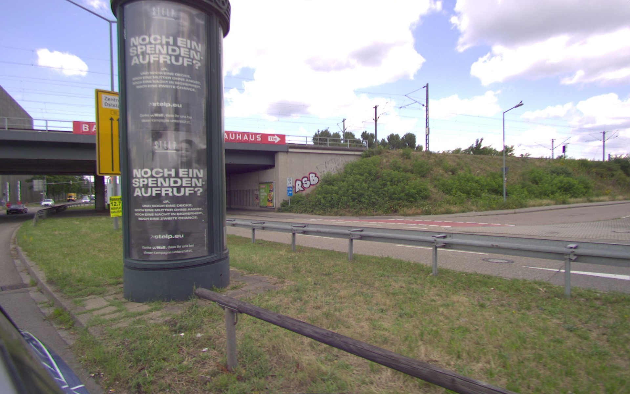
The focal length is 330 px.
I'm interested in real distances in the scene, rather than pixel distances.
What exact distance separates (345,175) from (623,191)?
40.8 metres

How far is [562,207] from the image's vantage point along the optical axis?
96.7ft

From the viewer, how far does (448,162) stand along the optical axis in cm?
4016

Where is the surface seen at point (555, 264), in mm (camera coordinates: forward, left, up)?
(7722, -5782, -1575)

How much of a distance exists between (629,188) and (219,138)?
63.2m

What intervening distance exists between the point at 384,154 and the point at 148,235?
28.5 meters

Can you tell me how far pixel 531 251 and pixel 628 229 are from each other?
50.4 ft

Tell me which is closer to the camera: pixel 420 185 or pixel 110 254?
pixel 110 254

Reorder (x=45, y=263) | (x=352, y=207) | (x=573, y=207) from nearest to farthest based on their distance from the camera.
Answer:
(x=45, y=263) < (x=352, y=207) < (x=573, y=207)

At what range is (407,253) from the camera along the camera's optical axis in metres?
9.81

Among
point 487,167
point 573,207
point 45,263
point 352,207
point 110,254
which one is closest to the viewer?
point 45,263

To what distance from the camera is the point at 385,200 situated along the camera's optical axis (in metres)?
28.7

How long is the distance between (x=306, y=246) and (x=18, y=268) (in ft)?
25.4

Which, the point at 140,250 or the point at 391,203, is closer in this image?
the point at 140,250

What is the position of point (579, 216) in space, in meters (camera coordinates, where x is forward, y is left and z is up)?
(23.17, -19.04, -1.45)

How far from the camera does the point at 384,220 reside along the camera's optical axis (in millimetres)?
25464

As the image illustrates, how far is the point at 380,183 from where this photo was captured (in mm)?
30580

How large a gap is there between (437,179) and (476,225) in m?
14.5

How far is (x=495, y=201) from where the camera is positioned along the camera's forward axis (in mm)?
29738

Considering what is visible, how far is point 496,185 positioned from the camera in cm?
3446

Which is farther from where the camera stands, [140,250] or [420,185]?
[420,185]

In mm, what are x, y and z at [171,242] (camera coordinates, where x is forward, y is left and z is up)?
(11459, 4865, -1596)

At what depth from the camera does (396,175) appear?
30.4m
